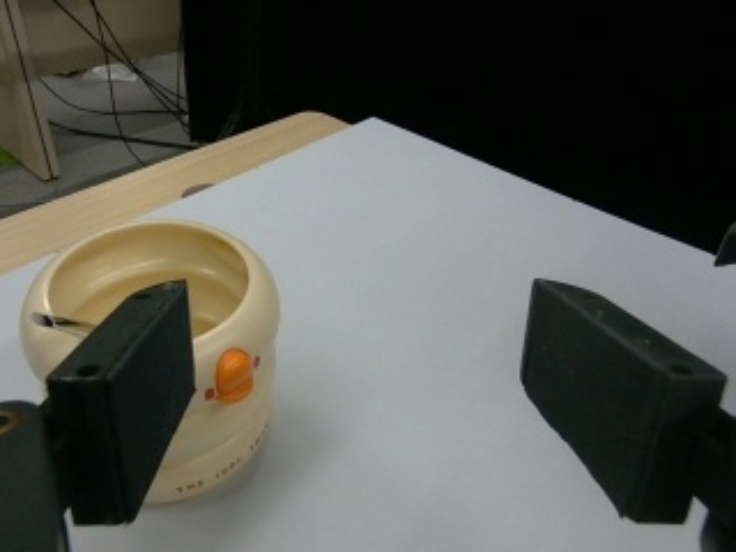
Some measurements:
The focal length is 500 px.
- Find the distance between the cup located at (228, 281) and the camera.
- 9.2 in
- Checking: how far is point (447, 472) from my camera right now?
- 10.3 in
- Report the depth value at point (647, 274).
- 16.8 in
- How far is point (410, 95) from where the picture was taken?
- 44.2 in
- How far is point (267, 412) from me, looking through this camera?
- 9.5 in
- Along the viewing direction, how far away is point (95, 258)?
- 8.2 in
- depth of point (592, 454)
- 3.4 in
